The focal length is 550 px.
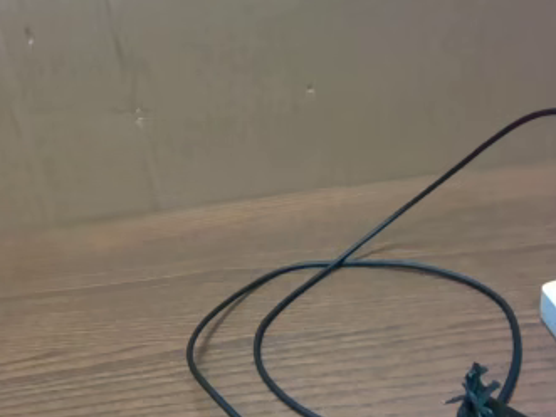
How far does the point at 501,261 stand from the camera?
454 millimetres

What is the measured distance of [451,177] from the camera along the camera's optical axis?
0.604 m

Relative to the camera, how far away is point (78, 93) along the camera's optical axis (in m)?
0.593

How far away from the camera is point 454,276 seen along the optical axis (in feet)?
1.446

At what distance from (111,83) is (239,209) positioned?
0.200m

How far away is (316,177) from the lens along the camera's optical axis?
62.7 cm

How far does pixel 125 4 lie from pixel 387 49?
0.894 ft

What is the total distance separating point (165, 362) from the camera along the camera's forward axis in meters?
0.392

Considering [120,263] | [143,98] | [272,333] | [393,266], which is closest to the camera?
[272,333]

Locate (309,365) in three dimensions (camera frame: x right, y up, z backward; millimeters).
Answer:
(20, -106, -373)

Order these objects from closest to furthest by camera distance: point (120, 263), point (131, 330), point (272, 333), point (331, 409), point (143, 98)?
point (331, 409) → point (272, 333) → point (131, 330) → point (120, 263) → point (143, 98)

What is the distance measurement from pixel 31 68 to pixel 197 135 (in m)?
0.203

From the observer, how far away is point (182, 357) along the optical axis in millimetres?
396

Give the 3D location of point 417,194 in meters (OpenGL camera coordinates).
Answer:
(0.139, 0.014, -0.584)

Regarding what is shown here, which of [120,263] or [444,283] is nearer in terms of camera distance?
[444,283]

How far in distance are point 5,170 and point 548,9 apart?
1.985 ft

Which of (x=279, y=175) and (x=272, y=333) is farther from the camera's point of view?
(x=279, y=175)

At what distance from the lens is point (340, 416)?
331mm

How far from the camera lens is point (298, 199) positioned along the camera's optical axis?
0.616 m

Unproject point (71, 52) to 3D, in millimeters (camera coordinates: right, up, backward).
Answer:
(-227, 172, -575)

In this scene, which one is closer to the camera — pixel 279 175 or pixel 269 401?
pixel 269 401

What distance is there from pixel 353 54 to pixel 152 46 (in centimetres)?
21.0
